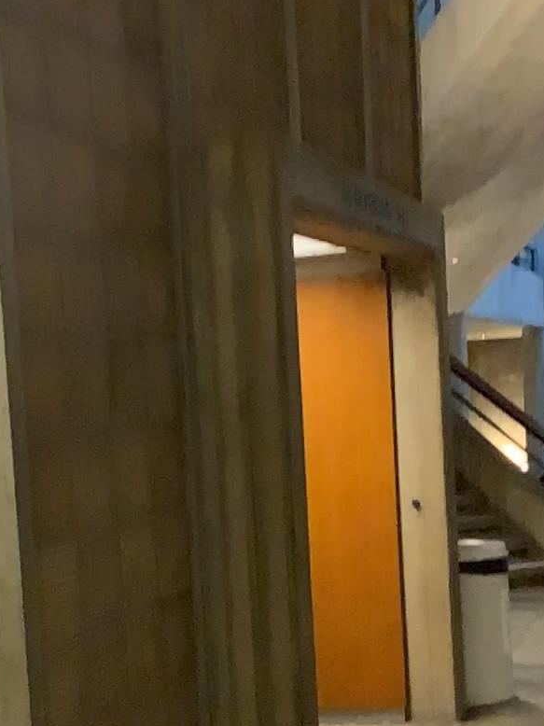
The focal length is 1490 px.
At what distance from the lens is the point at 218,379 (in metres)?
4.33

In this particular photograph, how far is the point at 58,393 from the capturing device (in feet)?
11.9

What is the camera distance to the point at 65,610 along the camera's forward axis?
3601mm

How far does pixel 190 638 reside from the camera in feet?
14.3

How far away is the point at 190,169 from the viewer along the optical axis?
177 inches

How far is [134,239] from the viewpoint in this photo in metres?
4.19

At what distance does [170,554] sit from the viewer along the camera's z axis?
14.3 ft
